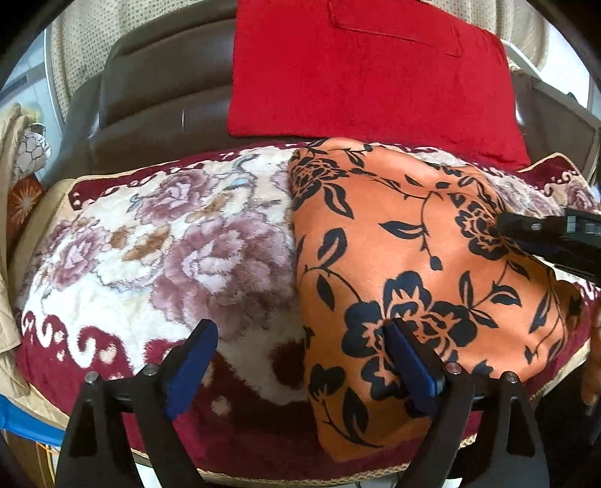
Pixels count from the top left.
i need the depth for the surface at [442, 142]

42.5cm

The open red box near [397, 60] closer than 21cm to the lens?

not in view

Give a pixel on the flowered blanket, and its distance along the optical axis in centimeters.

[157, 255], 21.6cm

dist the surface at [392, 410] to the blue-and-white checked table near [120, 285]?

no blue-and-white checked table in view

